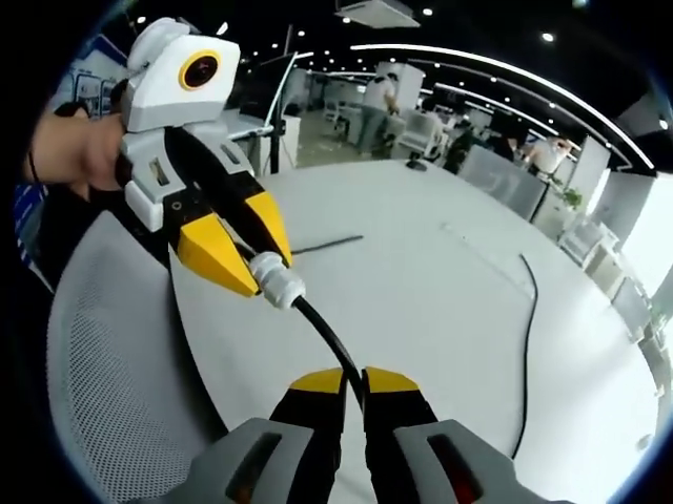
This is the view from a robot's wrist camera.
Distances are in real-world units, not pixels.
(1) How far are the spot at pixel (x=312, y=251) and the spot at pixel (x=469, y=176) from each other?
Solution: 97.9 centimeters
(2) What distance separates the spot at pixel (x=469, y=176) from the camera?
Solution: 95.3 centimeters
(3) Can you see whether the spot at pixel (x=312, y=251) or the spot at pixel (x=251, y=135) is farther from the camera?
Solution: the spot at pixel (x=251, y=135)
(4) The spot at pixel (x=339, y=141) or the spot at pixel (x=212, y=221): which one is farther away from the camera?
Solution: the spot at pixel (x=339, y=141)
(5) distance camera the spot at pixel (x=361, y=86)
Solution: 386.4 centimeters
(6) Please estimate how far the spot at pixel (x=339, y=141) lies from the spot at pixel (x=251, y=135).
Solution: 395.3 centimeters
